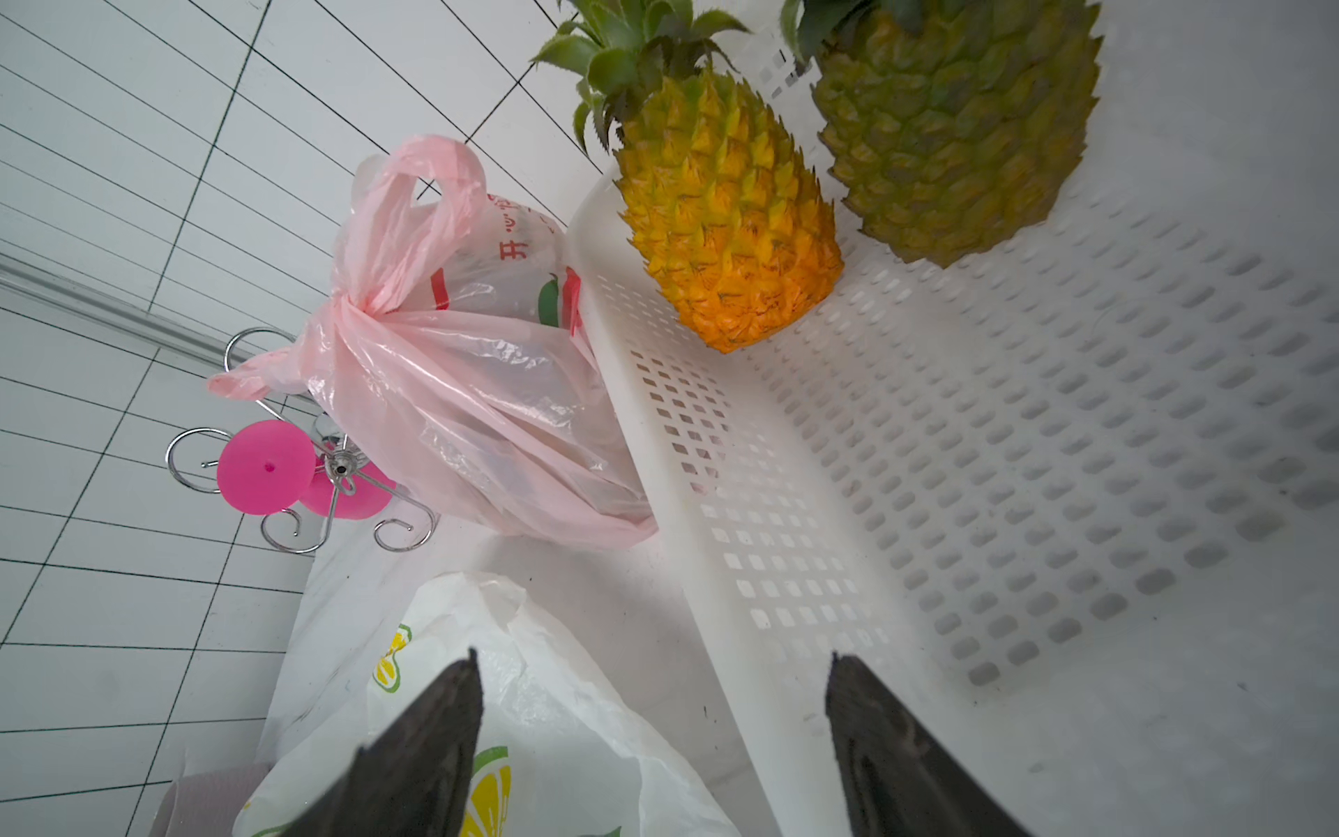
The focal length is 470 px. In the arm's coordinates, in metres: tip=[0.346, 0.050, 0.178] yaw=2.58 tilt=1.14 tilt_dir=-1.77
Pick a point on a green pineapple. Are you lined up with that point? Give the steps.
Green pineapple: pixel (955, 123)
Going straight down, the gripper lands at: (801, 701)
Error right in the picture ≈ 0.094 m
Error up in the picture ≈ 0.169 m
Picture right, in the arm's axes = (cos(yaw), sin(yaw)) = (cos(2.58), sin(2.58)) = (-0.846, 0.533)
Picture up, in the arm's axes = (-sin(yaw), cos(yaw)) = (-0.533, -0.846)
Move = error right · picture right + error up · picture up = 0.094 · (-0.846, 0.533) + 0.169 · (-0.533, -0.846) = (-0.170, -0.093) m
Target = tip + move = (0.346, 0.050) + (-0.170, -0.093) = (0.176, -0.043) m
Distance to move = √((-0.170)² + (-0.093)²) = 0.194 m
Lined up (within 0.02 m)? 0.194 ≥ 0.02, so no
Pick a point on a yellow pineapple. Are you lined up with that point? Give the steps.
Yellow pineapple: pixel (723, 238)
Going straight down, the gripper lands at: (801, 701)
Error right in the picture ≈ -0.001 m
Error up in the picture ≈ 0.180 m
Picture right, in the arm's axes = (cos(yaw), sin(yaw)) = (cos(2.58), sin(2.58)) = (-0.846, 0.533)
Picture up, in the arm's axes = (-sin(yaw), cos(yaw)) = (-0.533, -0.846)
Move = error right · picture right + error up · picture up = -0.001 · (-0.846, 0.533) + 0.180 · (-0.533, -0.846) = (-0.095, -0.153) m
Target = tip + move = (0.346, 0.050) + (-0.095, -0.153) = (0.251, -0.103) m
Distance to move = √((-0.095)² + (-0.153)²) = 0.180 m
Lined up (within 0.02 m)? 0.180 ≥ 0.02, so no
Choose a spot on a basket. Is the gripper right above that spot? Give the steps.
Basket: pixel (1014, 470)
Going straight down, the gripper lands at: (801, 701)
Error right in the picture ≈ 0.075 m
Error up in the picture ≈ 0.083 m
Picture right, in the arm's axes = (cos(yaw), sin(yaw)) = (cos(2.58), sin(2.58)) = (-0.846, 0.533)
Picture up, in the arm's axes = (-sin(yaw), cos(yaw)) = (-0.533, -0.846)
Move = error right · picture right + error up · picture up = 0.075 · (-0.846, 0.533) + 0.083 · (-0.533, -0.846) = (-0.108, -0.030) m
Target = tip + move = (0.346, 0.050) + (-0.108, -0.030) = (0.238, 0.020) m
Distance to move = √((-0.108)² + (-0.030)²) = 0.112 m
Lined up (within 0.02 m)? 0.112 ≥ 0.02, so no
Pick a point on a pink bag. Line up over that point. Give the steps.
Pink bag: pixel (464, 406)
Going straight down, the gripper lands at: (801, 701)
Error right in the picture ≈ -0.131 m
Error up in the picture ≈ 0.120 m
Picture right, in the arm's axes = (cos(yaw), sin(yaw)) = (cos(2.58), sin(2.58)) = (-0.846, 0.533)
Picture up, in the arm's axes = (-sin(yaw), cos(yaw)) = (-0.533, -0.846)
Move = error right · picture right + error up · picture up = -0.131 · (-0.846, 0.533) + 0.120 · (-0.533, -0.846) = (0.047, -0.171) m
Target = tip + move = (0.346, 0.050) + (0.047, -0.171) = (0.393, -0.121) m
Distance to move = √(0.047² + (-0.171)²) = 0.177 m
Lined up already (within 0.02 m)? 0.177 ≥ 0.02, so no
